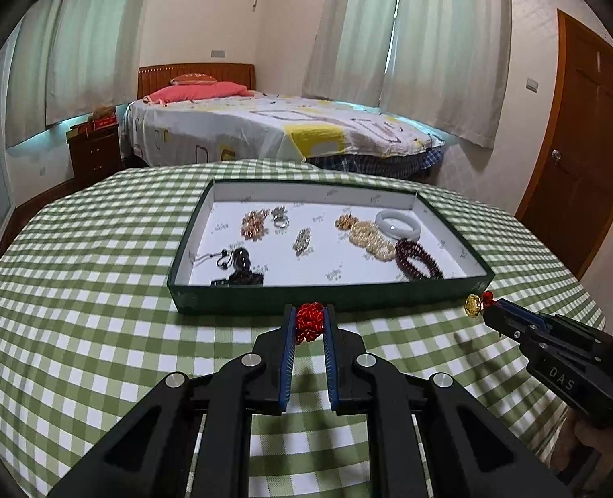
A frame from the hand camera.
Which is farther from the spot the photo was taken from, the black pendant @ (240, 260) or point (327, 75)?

point (327, 75)

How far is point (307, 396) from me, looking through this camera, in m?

0.15

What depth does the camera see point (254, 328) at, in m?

0.19

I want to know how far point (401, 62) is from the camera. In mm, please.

1320

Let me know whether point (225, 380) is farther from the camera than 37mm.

Yes

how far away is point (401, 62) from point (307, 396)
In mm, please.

1989

